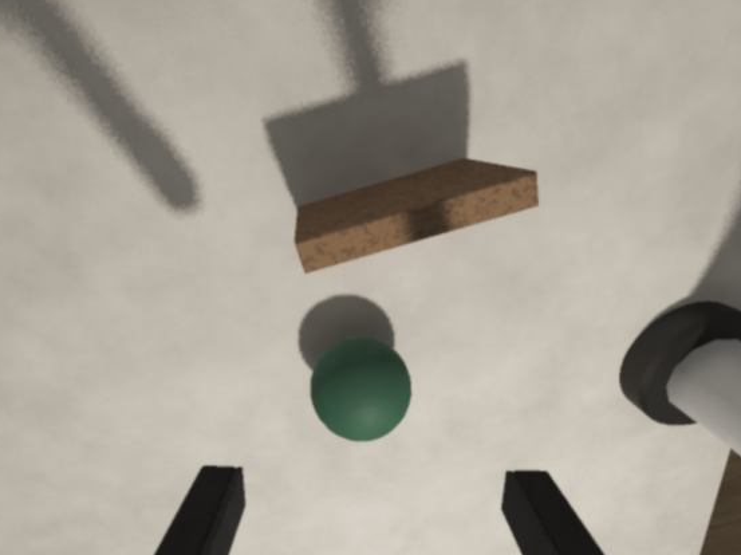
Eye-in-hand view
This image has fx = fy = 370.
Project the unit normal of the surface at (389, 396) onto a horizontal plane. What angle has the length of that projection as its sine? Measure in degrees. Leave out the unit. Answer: 35
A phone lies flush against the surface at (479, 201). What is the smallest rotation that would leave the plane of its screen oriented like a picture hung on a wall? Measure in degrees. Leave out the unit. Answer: 90
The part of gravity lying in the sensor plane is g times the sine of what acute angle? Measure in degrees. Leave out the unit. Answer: 24
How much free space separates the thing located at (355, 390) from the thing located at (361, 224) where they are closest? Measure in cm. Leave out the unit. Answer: 5.9
